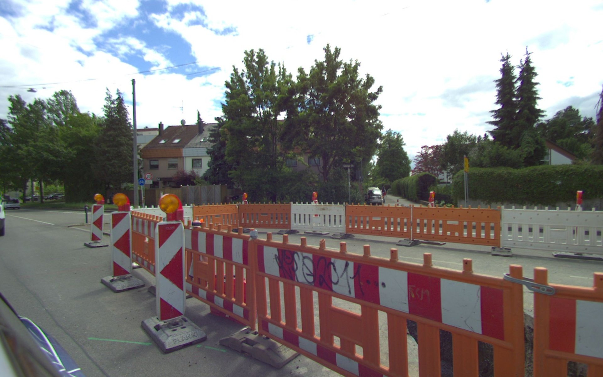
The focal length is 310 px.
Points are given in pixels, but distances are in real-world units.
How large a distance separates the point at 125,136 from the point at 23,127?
17.4m

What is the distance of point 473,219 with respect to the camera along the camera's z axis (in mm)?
8023

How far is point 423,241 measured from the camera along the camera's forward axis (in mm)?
8805

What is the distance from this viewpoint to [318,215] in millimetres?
10835

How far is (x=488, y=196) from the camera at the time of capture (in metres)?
15.2

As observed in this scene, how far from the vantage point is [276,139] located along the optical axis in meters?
23.9

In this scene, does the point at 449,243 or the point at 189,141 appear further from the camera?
the point at 189,141

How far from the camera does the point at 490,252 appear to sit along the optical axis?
7.83 metres

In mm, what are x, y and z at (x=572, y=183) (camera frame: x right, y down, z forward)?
(11496, -142, 13088)

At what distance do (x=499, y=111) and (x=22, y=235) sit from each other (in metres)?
25.4

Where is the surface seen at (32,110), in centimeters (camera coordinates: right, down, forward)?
(-3828, -1088, 4530)

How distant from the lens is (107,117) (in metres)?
38.4

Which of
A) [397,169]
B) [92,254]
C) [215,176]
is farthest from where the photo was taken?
[397,169]

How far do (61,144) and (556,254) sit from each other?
52.4 metres

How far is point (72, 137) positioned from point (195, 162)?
639 inches

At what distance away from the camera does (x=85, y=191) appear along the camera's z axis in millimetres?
43769

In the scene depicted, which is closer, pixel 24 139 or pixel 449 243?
pixel 449 243

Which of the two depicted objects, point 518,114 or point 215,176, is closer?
point 518,114

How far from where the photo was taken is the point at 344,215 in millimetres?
10317

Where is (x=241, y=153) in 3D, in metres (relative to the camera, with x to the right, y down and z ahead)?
(-3.86, -2.33, 21.97)

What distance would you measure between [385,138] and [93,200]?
39.2 metres

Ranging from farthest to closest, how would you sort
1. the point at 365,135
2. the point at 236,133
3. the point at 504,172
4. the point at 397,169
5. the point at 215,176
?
1. the point at 397,169
2. the point at 215,176
3. the point at 236,133
4. the point at 365,135
5. the point at 504,172

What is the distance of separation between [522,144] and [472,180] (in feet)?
16.5
